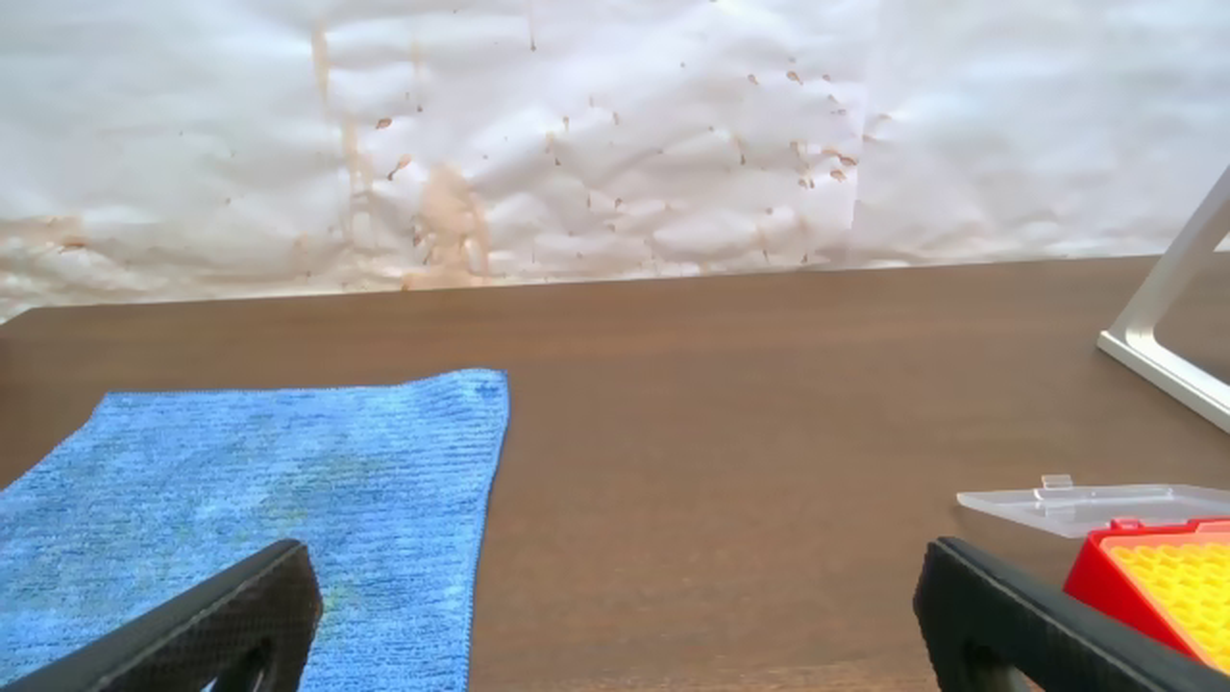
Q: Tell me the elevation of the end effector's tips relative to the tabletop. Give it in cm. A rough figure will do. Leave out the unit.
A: 18
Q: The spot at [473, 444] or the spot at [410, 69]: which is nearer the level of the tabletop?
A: spot at [473, 444]
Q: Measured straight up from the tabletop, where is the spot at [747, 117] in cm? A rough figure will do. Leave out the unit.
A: 15
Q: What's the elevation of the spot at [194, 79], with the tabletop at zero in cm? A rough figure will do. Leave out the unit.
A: 20
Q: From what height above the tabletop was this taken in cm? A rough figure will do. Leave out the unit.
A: 26
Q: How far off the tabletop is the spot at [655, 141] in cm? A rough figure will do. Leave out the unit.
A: 13
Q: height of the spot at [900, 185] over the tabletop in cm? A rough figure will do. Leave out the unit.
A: 8
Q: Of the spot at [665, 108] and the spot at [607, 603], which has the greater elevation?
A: spot at [665, 108]
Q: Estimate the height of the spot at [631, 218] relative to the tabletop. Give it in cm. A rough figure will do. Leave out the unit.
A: 6
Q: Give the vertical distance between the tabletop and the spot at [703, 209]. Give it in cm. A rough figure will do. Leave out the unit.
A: 7
